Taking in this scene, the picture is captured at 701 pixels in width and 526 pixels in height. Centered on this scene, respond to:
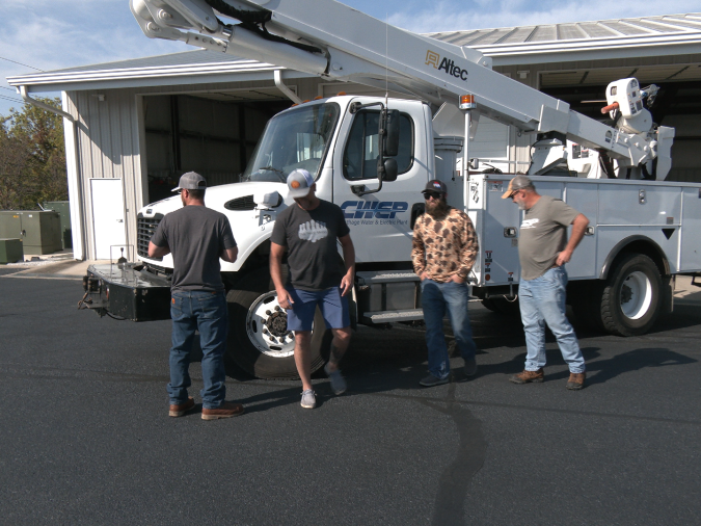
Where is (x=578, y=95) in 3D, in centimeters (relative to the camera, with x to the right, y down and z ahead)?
(670, -492, 1689)

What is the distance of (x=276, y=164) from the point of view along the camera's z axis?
5596 mm

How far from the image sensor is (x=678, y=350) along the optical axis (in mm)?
6323

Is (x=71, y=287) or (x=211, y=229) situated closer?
(x=211, y=229)

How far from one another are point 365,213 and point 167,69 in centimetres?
901

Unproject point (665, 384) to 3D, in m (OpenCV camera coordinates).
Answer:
(2.80, 1.08, 5.12)

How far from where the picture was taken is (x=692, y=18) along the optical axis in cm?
1370

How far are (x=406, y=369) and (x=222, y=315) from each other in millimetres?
2120

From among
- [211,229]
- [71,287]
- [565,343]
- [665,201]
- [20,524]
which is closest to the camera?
[20,524]

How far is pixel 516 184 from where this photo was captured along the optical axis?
5000 millimetres

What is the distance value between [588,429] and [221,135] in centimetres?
1818

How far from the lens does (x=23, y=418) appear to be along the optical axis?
173 inches

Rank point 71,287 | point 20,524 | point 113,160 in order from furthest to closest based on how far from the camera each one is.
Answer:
point 113,160 > point 71,287 > point 20,524

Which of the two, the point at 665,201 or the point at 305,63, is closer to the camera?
the point at 305,63

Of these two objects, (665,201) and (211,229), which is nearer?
(211,229)

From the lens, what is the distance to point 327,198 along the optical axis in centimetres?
522

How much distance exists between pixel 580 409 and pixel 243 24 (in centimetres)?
429

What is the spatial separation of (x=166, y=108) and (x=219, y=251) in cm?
1517

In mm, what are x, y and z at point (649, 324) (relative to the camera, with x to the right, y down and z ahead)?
(3705, 765, 7126)

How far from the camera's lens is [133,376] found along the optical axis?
17.7 ft

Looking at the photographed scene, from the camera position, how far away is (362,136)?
5.39 meters

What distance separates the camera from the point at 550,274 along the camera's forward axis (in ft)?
16.1

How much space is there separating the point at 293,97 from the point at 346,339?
7.70 metres
